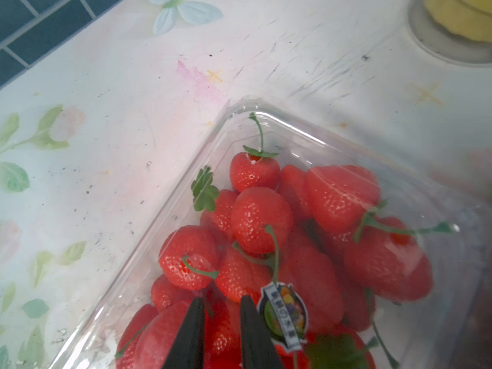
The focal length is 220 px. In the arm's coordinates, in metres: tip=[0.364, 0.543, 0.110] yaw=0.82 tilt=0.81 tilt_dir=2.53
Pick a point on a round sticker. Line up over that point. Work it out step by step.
Round sticker: pixel (284, 316)
Spot straight below the gripper: (226, 293)
Offset right in the image ~ 0.028 m
Offset up in the image ~ -0.004 m
Image right, in the arm's axes = (cos(yaw), sin(yaw)) = (cos(0.82), sin(0.82)) = (0.682, 0.731)
Image up, in the arm's axes = (-sin(yaw), cos(yaw)) = (-0.731, 0.682)
Move = offset right * image right + offset up * image up = 0.028 * (0.682, 0.731) + (-0.004) * (-0.731, 0.682) = (0.022, 0.018) m
Target = tip + move = (0.364, 0.543) + (0.022, 0.018) = (0.386, 0.561) m
Distance to move = sqrt(0.022**2 + 0.018**2) = 0.028 m
Already lined up (within 0.02 m)? 0.028 >= 0.02, so no
